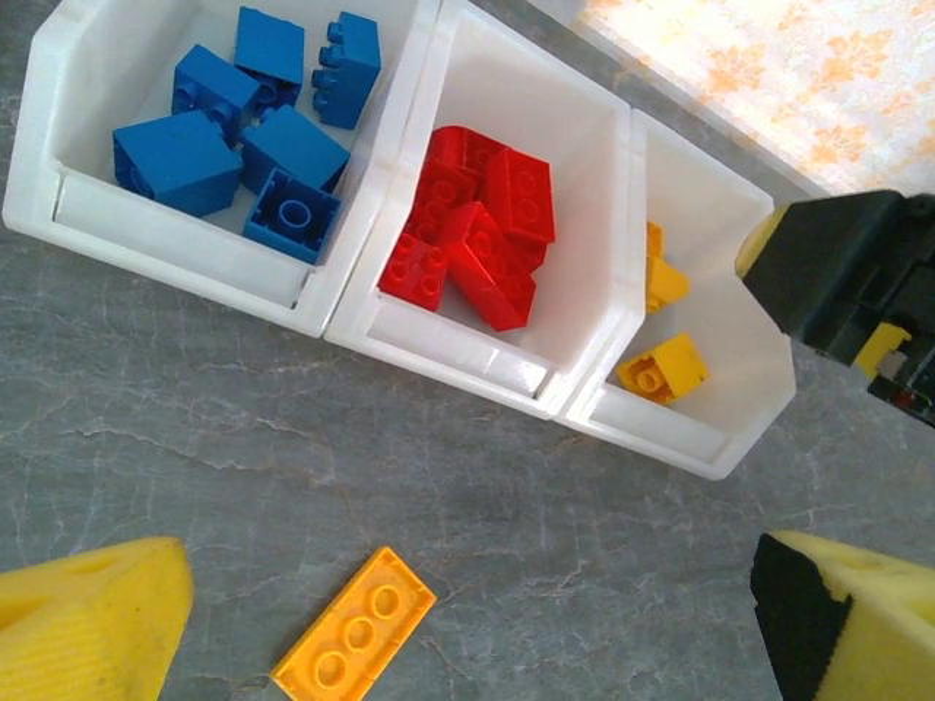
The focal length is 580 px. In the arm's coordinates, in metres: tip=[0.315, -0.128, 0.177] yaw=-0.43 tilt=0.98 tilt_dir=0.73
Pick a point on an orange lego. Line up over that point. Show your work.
Orange lego: pixel (355, 638)
Where the gripper would land: (258, 588)
Offset right in the image ~ 0.038 m
Offset up in the image ~ -0.018 m
Image right, in the arm's axes = (cos(yaw), sin(yaw)) = (cos(-0.43), sin(-0.43)) = (0.909, -0.417)
Image up, in the arm's axes = (-sin(yaw), cos(yaw)) = (0.417, 0.909)
Move = offset right * image right + offset up * image up = 0.038 * (0.909, -0.417) + (-0.018) * (0.417, 0.909) = (0.027, -0.032) m
Target = tip + move = (0.315, -0.128) + (0.027, -0.032) = (0.342, -0.160) m
Length of the move = sqrt(0.027**2 + (-0.032)**2) = 0.042 m
Lined up already (within 0.02 m)? 0.042 >= 0.02, so no
